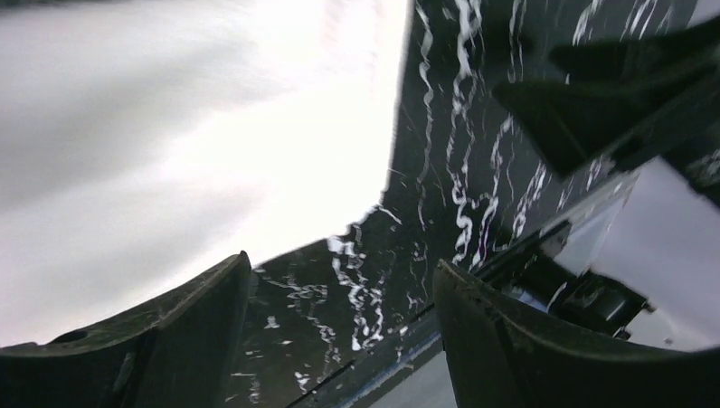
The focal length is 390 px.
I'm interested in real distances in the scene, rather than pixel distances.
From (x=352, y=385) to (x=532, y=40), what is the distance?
15.75 inches

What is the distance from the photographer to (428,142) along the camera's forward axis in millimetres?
313

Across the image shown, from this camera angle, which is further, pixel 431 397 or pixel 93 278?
pixel 431 397

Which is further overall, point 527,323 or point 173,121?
point 173,121

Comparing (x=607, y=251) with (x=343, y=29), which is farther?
(x=607, y=251)

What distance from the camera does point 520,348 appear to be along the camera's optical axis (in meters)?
0.072

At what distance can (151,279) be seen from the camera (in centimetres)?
21.8

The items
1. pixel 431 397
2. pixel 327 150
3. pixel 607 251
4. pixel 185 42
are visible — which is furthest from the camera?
pixel 607 251

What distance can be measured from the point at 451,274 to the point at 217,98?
13.6 cm

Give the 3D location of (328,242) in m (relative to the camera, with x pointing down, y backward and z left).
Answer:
(0.030, -0.302, 0.024)

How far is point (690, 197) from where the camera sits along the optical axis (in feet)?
2.059

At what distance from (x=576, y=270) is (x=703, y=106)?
0.650m

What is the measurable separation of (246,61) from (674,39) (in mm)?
287

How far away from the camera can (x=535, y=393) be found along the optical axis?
0.219ft

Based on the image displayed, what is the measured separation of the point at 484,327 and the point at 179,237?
0.180m

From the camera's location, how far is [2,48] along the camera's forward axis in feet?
0.448

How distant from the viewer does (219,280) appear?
111 millimetres

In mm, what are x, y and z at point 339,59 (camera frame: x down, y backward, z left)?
(-81, -219, 12)

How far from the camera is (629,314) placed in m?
0.463

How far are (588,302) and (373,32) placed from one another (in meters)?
0.433

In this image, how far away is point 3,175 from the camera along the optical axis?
15.4 cm

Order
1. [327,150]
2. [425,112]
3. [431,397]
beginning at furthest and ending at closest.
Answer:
[431,397] → [425,112] → [327,150]

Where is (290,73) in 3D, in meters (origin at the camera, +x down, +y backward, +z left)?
(-0.068, -0.203, 0.036)
